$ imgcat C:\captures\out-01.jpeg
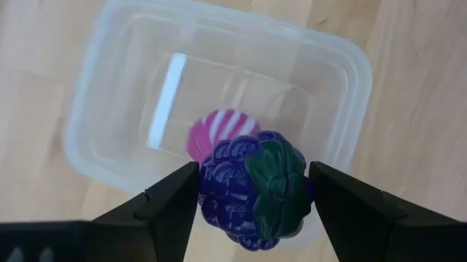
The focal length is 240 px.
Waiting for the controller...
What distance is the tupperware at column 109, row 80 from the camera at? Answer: It's about 8.0 in away.
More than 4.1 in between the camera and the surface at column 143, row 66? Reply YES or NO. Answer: YES.
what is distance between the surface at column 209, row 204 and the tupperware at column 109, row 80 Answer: That's roughly 6.5 in.
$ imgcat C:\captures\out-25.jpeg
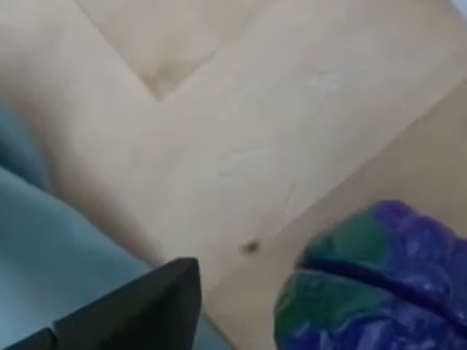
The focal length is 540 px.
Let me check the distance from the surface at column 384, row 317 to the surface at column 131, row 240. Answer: My estimate is 3.2 in.
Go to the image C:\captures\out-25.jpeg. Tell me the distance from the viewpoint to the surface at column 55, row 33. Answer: About 6.1 in.
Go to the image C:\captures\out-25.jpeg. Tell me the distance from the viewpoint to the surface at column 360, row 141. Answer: 5.4 in.
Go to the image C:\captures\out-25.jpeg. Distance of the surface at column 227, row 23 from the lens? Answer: Somewhere near 5.7 in.
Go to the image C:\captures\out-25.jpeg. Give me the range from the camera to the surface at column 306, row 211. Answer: That's 5.6 in.
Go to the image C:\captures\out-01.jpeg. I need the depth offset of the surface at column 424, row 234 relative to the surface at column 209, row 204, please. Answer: Roughly -1.8 in.
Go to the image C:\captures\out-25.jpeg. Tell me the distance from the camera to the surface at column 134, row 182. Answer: 6.0 in or so.
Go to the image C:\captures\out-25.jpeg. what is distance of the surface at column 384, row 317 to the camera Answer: Maybe 3.7 in.
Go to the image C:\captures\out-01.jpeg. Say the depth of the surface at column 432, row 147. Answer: I'd estimate 6.7 in.
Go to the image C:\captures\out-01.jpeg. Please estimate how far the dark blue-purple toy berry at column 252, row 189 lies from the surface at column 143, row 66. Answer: Around 6.3 in, point to point.
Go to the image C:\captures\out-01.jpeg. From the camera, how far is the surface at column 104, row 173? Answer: The camera is 8.1 in from the surface at column 104, row 173.
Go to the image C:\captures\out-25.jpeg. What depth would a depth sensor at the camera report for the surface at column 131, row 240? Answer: It's roughly 6.1 in from the lens.
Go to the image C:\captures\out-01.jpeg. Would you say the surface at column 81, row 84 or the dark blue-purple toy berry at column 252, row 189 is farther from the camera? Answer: The surface at column 81, row 84 is further.
